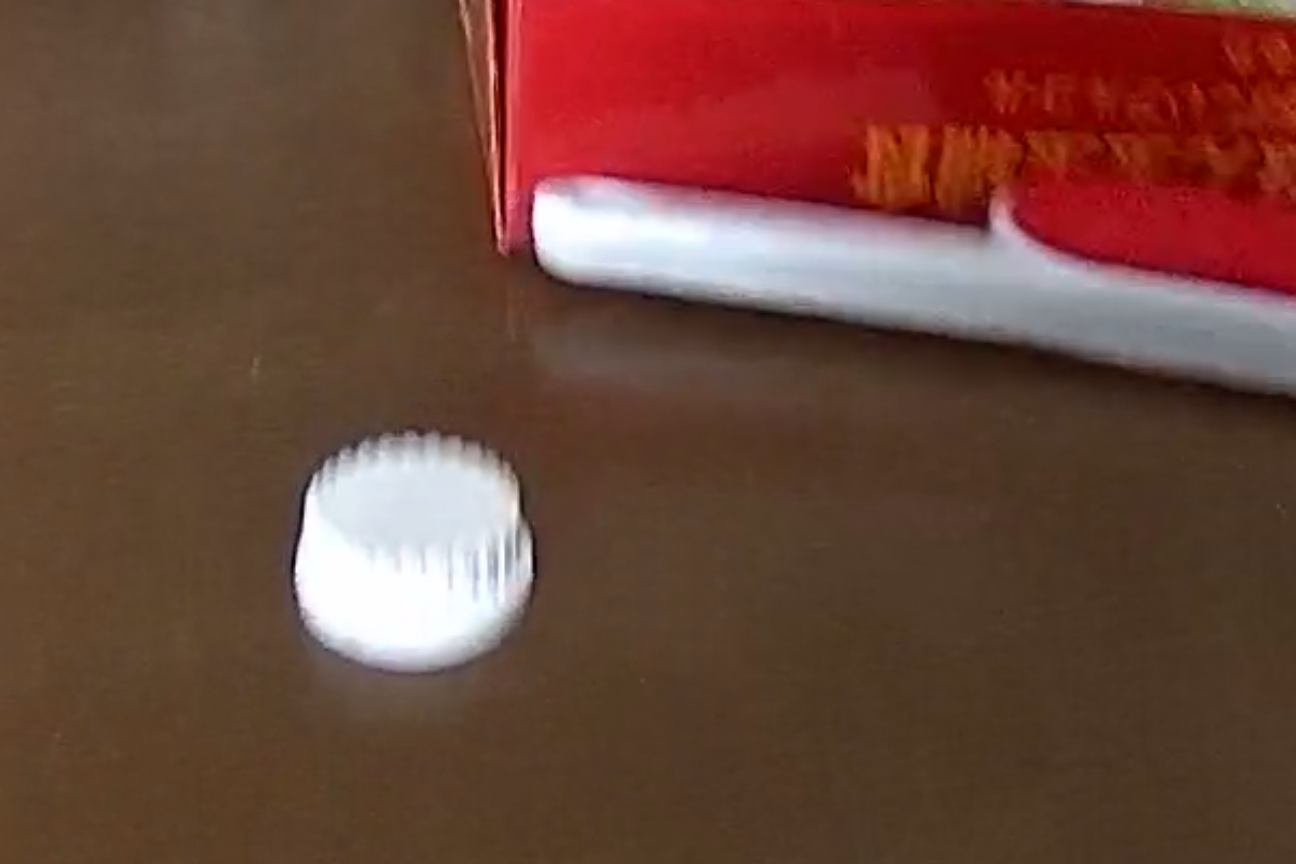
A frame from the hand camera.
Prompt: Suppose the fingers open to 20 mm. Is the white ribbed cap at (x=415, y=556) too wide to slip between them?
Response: yes

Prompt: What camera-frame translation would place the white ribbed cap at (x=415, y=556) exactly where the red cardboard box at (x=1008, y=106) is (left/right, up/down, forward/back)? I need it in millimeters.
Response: 134 mm to the right, 106 mm up and 104 mm forward

